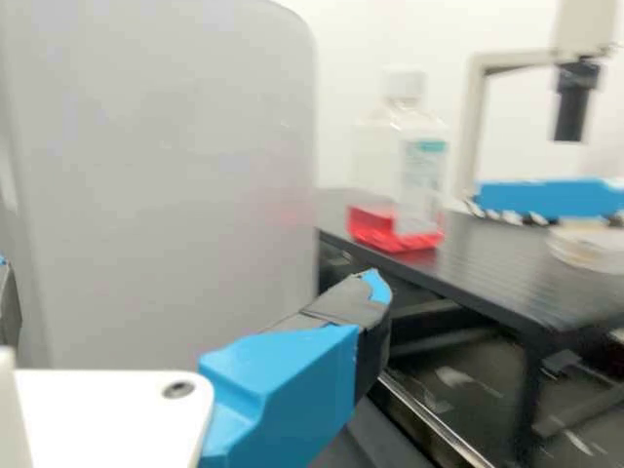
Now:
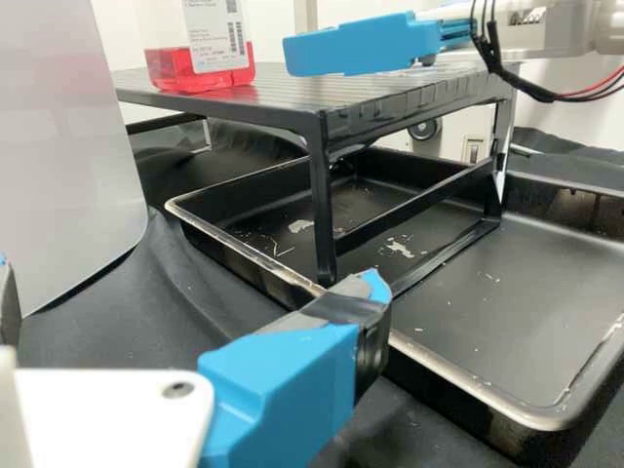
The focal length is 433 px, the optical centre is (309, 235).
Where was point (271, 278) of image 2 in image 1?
[445, 447]
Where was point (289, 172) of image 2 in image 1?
[440, 313]
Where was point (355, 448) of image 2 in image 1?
out of view
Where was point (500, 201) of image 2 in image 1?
out of view
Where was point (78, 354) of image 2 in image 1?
out of view
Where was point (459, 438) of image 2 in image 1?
out of view
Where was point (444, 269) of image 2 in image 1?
out of view
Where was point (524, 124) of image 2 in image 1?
out of view
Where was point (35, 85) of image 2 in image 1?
[268, 231]
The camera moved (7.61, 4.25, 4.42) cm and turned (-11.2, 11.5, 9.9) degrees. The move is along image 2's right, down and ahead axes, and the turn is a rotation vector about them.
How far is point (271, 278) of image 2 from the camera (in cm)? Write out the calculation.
Same point in image 1: (445, 447)
Lens distortion: small
Corrected for the turn = (445, 447) rotated by (11.2, -11.5, -9.9) degrees = (372, 327)
Shift in x = 372 - 271 = 101 px
Pixels from centre = 372 - 309 = 63 px
Depth = (focal length * move right - pixels from centre * move ahead) / shift = (433 * 7.61 - 63 * 4.42) / 101 = (3295.13 - 278.46) / 101 = 3016.67 / 101 = 29.9 cm
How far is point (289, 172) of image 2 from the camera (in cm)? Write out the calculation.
Same point in image 1: (440, 313)
Lens distortion: small
Corrected for the turn = (440, 313) rotated by (11.2, -11.5, -9.9) degrees = (352, 211)
Shift in x = 352 - 289 = 63 px
Pixels from centre = 352 - 309 = 43 px
Depth = (focal length * move right - pixels from centre * move ahead) / shift = (433 * 7.61 - 43 * 4.42) / 63 = (3295.13 - 190.06) / 63 = 3105.07 / 63 = 49.3 cm
